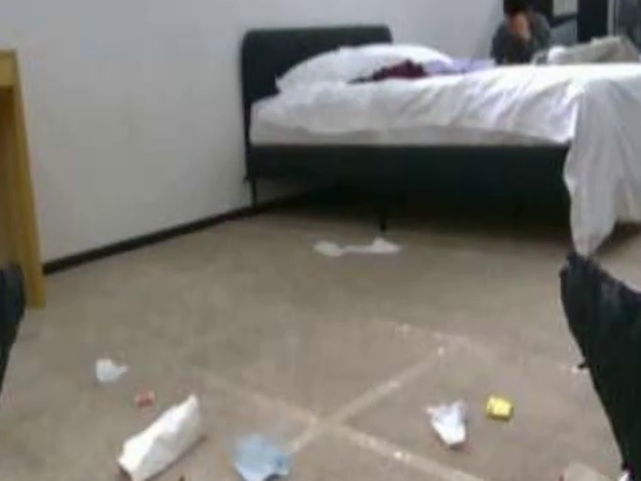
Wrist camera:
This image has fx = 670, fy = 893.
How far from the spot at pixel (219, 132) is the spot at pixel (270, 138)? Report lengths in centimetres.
Straight line: 28.7 centimetres.
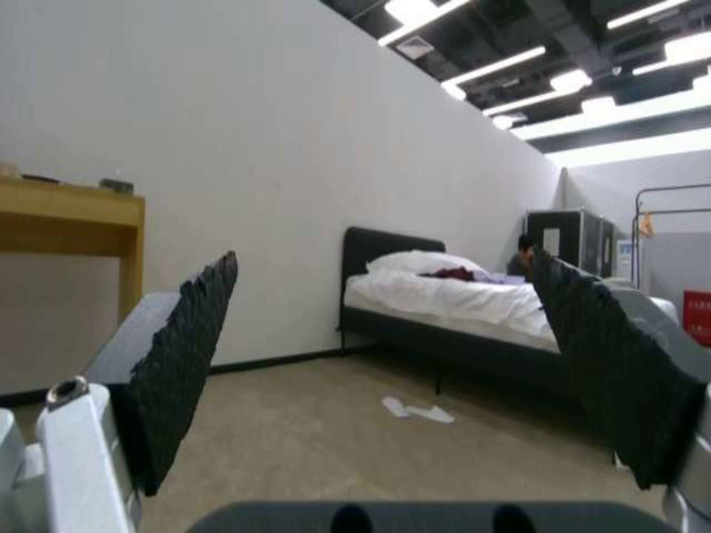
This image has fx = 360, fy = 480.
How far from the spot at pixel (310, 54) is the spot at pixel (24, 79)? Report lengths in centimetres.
Straight line: 168.8 centimetres.
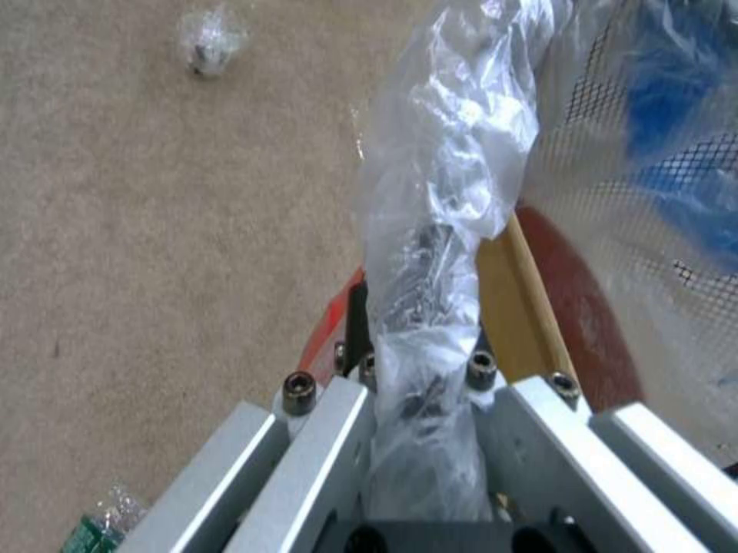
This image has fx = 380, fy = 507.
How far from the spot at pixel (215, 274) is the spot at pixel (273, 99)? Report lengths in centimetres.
Straight line: 24.8 centimetres.
